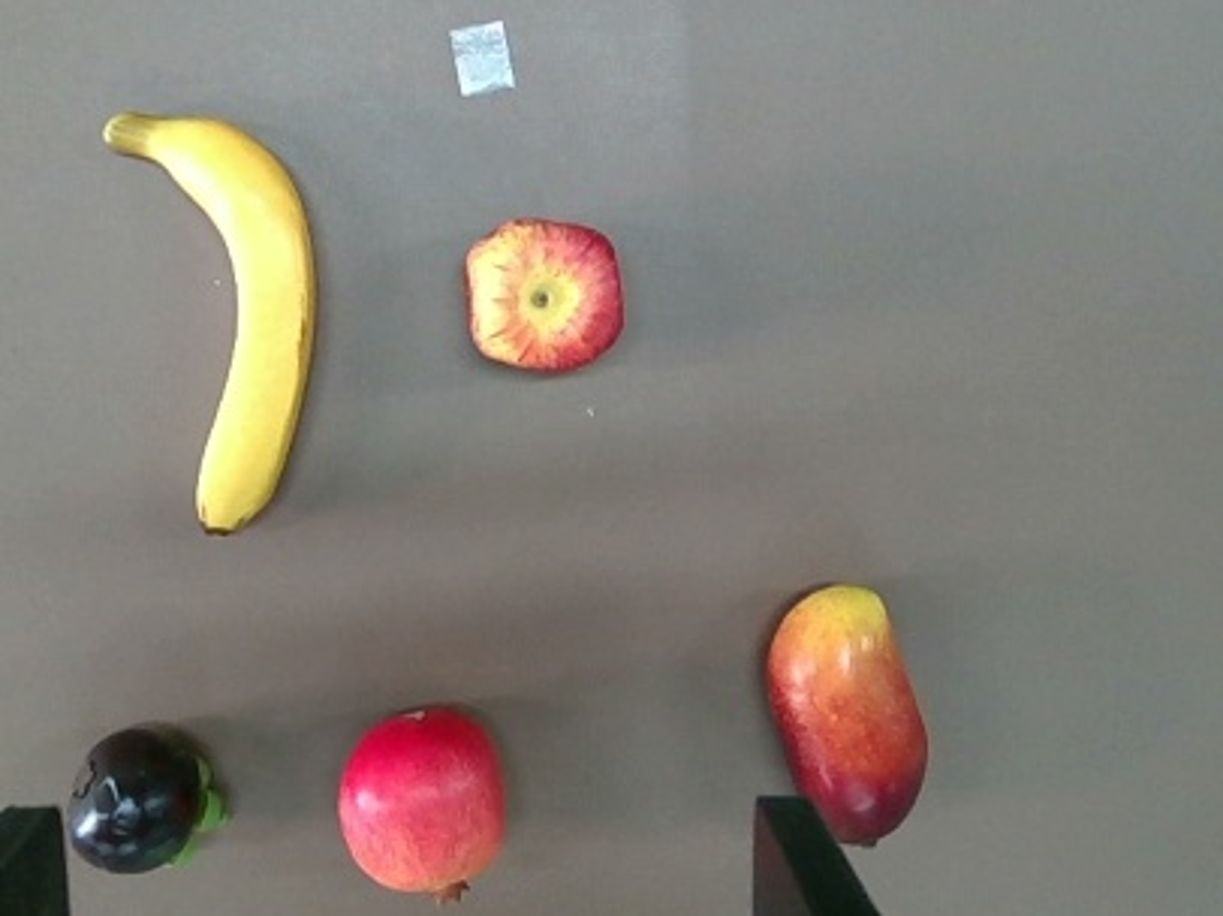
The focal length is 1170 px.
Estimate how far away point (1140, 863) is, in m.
0.581
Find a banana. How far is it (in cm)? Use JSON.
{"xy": [224, 170], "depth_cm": 49.7}
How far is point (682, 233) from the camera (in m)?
0.537
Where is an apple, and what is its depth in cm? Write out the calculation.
Pixel: (546, 284)
Edge pixels: (468, 295), (622, 295)
Size in the image = 622 - 468 = 154 px
True size ≈ 6.3 cm
Depth = focal length * true size / size in the image = 1170 * 6.3 / 154 = 47.9 cm
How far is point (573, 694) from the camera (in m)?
0.562
